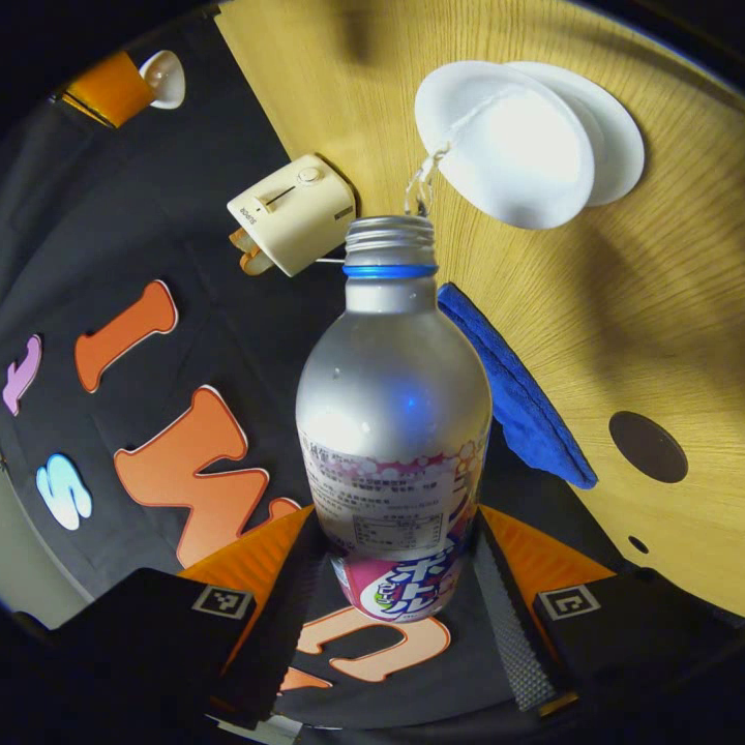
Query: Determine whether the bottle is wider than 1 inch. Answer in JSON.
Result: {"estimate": true}
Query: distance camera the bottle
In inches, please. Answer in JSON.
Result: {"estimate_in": 3.3}
